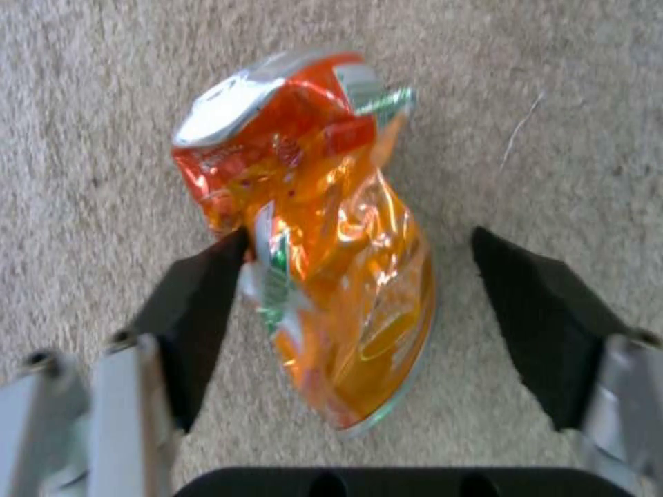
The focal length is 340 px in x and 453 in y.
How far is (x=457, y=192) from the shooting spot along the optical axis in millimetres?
125

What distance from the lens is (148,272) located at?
6.56 inches

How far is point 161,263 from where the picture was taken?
0.538ft

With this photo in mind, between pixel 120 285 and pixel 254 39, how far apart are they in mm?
115

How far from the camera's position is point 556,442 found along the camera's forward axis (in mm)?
124

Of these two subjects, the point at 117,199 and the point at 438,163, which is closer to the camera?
the point at 438,163

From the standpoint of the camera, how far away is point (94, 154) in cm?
16.9

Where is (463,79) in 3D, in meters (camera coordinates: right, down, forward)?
(0.048, -0.046, 0.120)

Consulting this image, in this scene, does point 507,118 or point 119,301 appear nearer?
point 507,118

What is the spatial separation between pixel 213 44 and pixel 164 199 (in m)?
0.059

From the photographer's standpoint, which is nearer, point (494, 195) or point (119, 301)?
point (494, 195)

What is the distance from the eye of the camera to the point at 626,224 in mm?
111

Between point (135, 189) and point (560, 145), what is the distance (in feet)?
0.597

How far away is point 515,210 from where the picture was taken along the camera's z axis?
119mm

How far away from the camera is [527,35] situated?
113 millimetres

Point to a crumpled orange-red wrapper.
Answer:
[325,227]

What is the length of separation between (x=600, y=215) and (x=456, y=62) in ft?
0.205

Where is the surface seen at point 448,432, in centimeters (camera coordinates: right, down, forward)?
(4.7, 5.5, 13.4)
